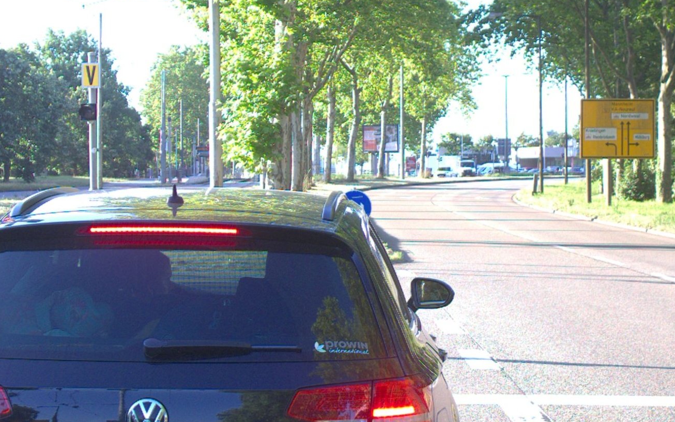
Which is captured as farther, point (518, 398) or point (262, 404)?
point (518, 398)

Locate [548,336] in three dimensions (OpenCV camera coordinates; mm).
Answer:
(2003, 1180, 16827)

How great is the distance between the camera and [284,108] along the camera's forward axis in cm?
4062

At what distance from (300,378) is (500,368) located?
9.15m

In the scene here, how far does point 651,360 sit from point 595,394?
2.54 metres

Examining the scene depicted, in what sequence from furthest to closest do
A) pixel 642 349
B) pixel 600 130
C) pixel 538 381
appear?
pixel 600 130 → pixel 642 349 → pixel 538 381

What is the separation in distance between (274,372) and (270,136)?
36.0 metres

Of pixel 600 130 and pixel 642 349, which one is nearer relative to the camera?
pixel 642 349

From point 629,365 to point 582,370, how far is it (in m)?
0.60

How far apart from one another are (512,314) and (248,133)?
72.0 ft

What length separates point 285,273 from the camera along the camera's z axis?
197 inches

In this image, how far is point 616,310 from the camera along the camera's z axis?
66.9 feet

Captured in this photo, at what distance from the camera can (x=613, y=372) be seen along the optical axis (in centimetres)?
1385

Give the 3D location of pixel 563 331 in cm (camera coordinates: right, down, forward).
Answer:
(222, 117, 1739)

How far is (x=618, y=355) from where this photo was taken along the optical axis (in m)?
15.2

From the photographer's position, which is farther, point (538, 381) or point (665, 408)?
point (538, 381)

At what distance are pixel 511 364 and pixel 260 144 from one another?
2656 cm

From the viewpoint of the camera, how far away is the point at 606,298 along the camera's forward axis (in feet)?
73.0

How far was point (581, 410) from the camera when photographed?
37.9ft

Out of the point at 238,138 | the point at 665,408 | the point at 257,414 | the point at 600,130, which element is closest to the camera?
the point at 257,414

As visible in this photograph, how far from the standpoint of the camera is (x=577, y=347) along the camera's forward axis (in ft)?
51.7

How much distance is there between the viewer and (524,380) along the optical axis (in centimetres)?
1299

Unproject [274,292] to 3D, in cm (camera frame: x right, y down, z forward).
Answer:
(-17, 22, 487)
